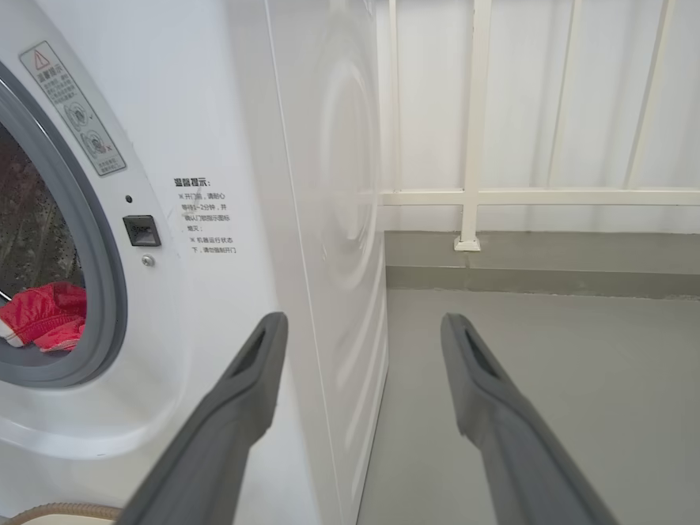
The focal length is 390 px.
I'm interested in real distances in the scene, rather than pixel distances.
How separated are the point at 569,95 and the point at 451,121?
1.031ft

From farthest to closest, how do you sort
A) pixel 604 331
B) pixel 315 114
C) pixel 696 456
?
pixel 604 331 > pixel 696 456 > pixel 315 114

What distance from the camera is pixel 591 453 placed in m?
0.593

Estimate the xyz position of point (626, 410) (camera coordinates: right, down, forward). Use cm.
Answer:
(49.5, 26.6, 66.5)

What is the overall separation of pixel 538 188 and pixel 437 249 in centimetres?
33.3

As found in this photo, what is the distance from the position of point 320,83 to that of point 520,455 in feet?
1.031

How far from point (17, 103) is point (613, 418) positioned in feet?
2.870

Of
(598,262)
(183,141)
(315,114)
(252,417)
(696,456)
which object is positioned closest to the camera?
(252,417)

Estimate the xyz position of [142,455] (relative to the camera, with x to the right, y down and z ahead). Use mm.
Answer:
(-200, 185, 355)

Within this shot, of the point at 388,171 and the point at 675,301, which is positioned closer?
the point at 675,301

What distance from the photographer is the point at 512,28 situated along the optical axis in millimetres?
1080

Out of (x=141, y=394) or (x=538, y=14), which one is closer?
(x=141, y=394)

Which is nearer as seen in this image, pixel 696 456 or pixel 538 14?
pixel 696 456

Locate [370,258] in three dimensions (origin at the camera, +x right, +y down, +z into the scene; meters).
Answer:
(0.029, -0.006, 0.571)

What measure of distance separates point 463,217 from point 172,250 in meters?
1.044

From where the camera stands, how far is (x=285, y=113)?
0.827 feet

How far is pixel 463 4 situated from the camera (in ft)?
3.528

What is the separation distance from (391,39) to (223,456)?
125.0 cm

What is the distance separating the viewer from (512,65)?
1.112m

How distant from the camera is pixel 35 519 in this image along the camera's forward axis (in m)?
0.415

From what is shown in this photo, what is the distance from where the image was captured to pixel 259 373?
0.081 meters

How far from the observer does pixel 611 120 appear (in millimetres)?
1092

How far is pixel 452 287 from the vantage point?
3.642 feet
